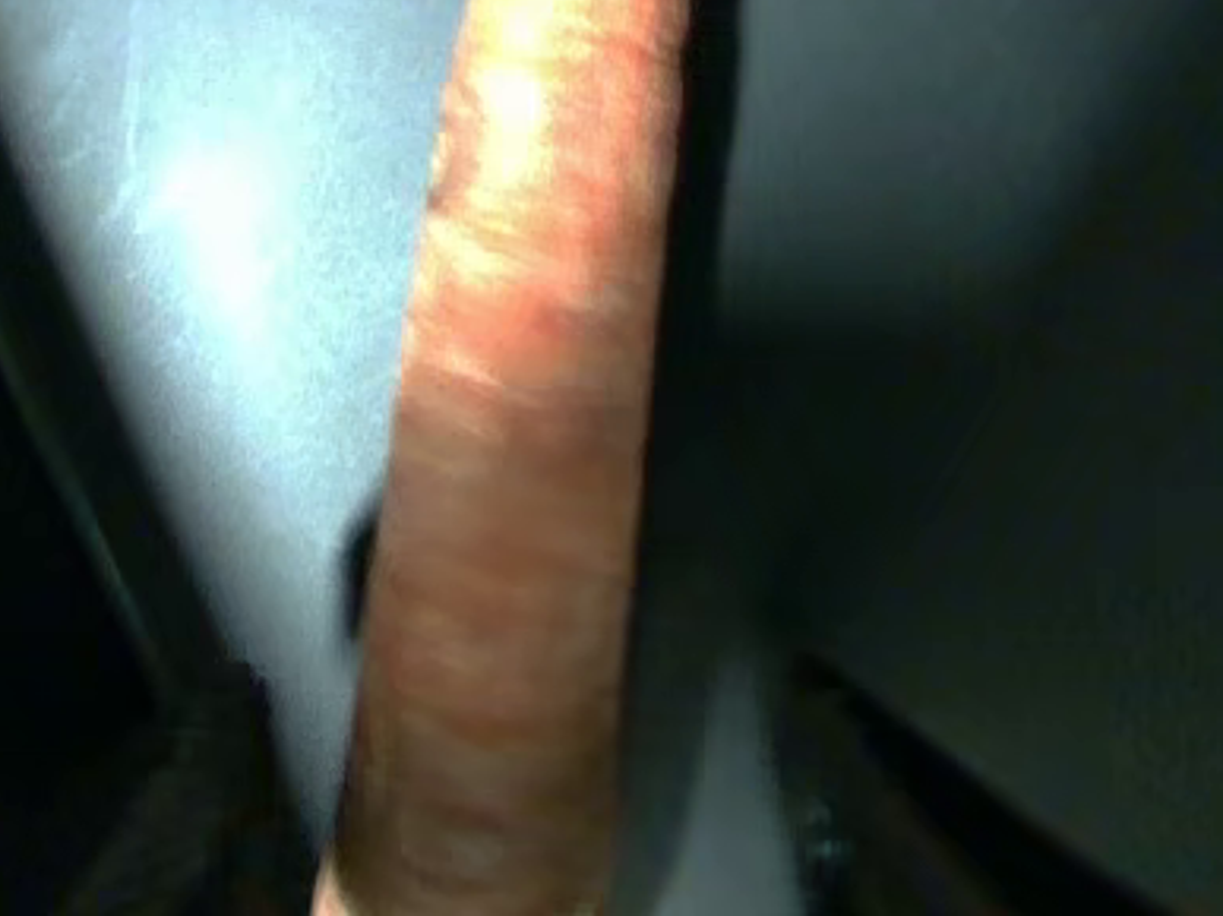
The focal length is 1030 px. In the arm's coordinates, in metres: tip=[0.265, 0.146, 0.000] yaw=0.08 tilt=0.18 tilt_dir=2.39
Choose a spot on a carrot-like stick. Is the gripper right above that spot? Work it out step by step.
Carrot-like stick: pixel (478, 800)
Where the gripper would land: (499, 712)
Offset right in the image: about 0.001 m
Offset up in the image: about 0.006 m (as if seen from straight overhead; perspective puts the point's pixel below the landing spot)
Image right, in the arm's axes = (cos(yaw), sin(yaw)) = (cos(0.08), sin(0.08)) = (0.997, 0.080)
Image up, in the arm's axes = (-sin(yaw), cos(yaw)) = (-0.080, 0.997)
Move = offset right * image right + offset up * image up = 0.001 * (0.997, 0.080) + 0.006 * (-0.080, 0.997) = (0.001, 0.006) m
Target = tip + move = (0.265, 0.146) + (0.001, 0.006) = (0.266, 0.152) m
Distance to move = sqrt(0.001^2 + 0.006^2) = 0.006 m
Lined up (within 0.02 m)? 0.006 < 0.02, so yes
